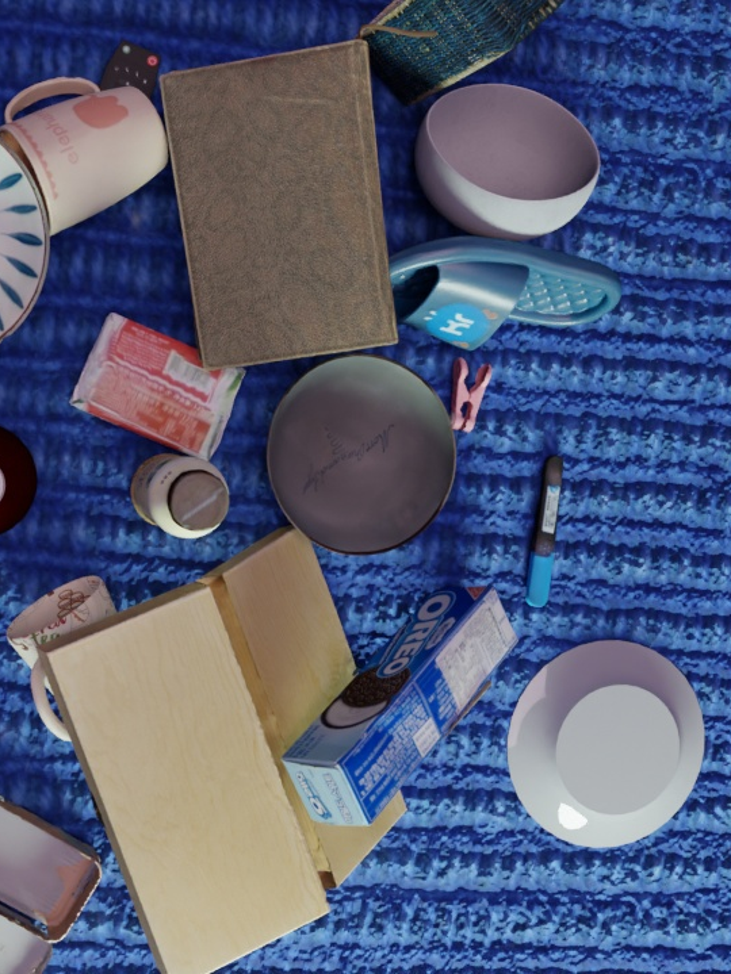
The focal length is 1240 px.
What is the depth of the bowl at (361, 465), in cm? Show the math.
Edges: (361, 354), (361, 554)
True span ≈ 15.4 cm
Apparent span = 554 - 354 = 200 px
Depth = focal length · true span / apparent span = 1240 · 15.4 / 200 = 95.5 cm
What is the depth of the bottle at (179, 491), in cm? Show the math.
Edges: (129, 495), (229, 495)
True span ≈ 7.0 cm
Apparent span = 229 - 129 = 100 px
Depth = focal length · true span / apparent span = 1240 · 7.0 / 100 = 86.8 cm
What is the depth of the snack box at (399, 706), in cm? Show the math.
Edges: (501, 600), (307, 812)
True span ≈ 21.0 cm
Apparent span = √((501 - 307)² + (812 - 600)²) = 287 px
Depth = focal length · true span / apparent span = 1240 · 21.0 / 287 = 90.7 cm
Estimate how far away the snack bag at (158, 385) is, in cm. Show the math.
Edges: (87, 357), (229, 418)
True span ≈ 11.6 cm
Apparent span = √((229 - 87)² + (418 - 357)²) = 155 px
Depth = focal length · true span / apparent span = 1240 · 11.6 / 155 = 92.8 cm
